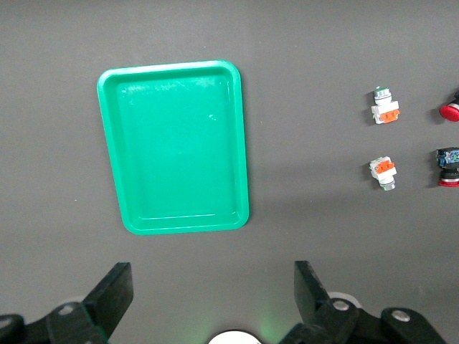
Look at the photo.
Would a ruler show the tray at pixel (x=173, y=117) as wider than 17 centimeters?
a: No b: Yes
b
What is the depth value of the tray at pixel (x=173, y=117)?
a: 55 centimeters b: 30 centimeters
a
